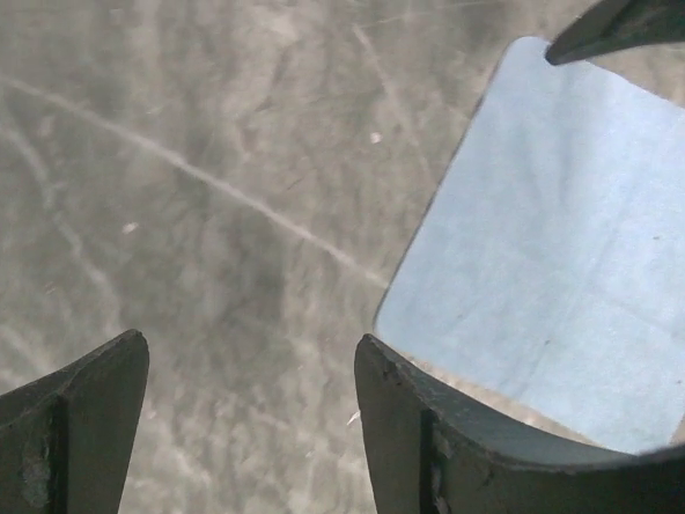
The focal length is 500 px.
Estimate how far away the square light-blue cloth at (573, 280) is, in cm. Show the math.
True span ~ 13.8 cm
Endpoints: (516, 399), (662, 99)
Span in pixels = sqrt((662 - 516)**2 + (399 - 99)**2) = 334 px
Distance from the camera = focal length * true span / span in pixels = 500 * 13.8 / 334 = 20.7 cm
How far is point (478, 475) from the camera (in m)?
0.061
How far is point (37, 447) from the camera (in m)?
0.079
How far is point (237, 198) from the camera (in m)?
0.208
